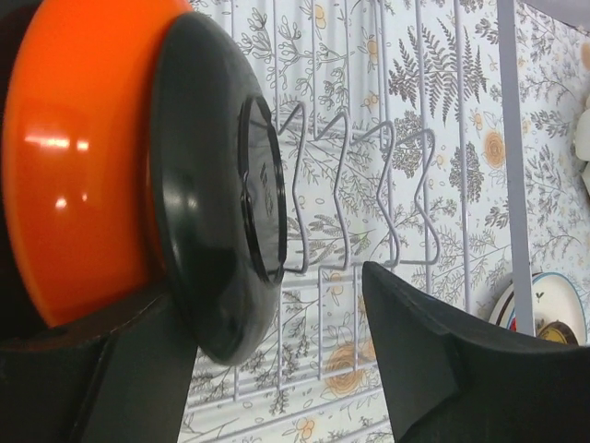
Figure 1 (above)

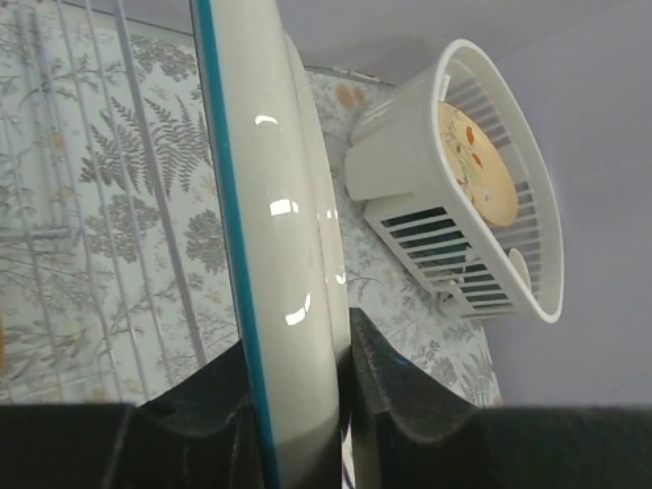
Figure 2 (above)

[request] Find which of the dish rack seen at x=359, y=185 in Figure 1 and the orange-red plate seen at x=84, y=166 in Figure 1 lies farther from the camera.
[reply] The dish rack
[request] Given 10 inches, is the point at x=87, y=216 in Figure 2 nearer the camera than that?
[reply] Nope
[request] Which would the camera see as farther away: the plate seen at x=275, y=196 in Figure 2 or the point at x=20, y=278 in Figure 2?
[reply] The point at x=20, y=278 in Figure 2
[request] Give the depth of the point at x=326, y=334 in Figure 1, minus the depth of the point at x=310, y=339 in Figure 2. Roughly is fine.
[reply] 7 inches
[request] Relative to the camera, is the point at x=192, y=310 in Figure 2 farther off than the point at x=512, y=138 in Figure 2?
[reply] Nope
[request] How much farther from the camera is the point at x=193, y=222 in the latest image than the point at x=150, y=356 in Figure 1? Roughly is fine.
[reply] 16 inches
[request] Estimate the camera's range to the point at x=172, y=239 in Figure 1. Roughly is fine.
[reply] About 4 inches
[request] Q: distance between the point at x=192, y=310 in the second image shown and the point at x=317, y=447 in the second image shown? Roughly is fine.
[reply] About 15 inches
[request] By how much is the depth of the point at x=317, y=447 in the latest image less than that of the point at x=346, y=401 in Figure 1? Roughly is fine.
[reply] 8 inches
